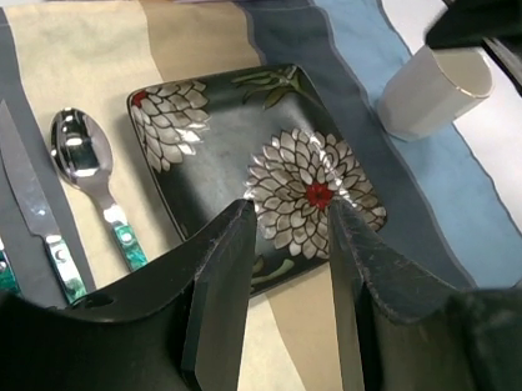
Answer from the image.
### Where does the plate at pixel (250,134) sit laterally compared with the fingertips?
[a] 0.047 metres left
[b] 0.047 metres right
a

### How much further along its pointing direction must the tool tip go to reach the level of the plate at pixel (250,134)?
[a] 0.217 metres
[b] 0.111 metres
a

